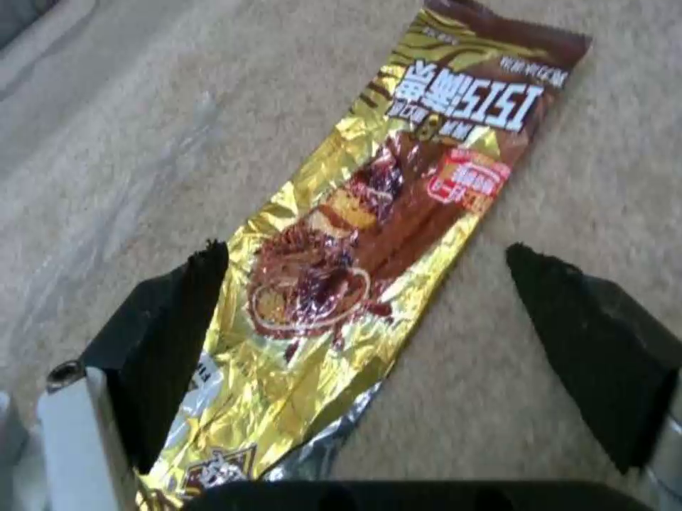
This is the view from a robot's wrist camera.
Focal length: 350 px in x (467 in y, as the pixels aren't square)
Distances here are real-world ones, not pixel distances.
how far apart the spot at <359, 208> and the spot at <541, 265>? Approx. 3.0 in.
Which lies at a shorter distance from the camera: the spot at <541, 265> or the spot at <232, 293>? The spot at <541, 265>.
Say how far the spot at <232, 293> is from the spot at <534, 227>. Approx. 5.1 in.
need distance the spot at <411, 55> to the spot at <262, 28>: Approx. 5.0 in.
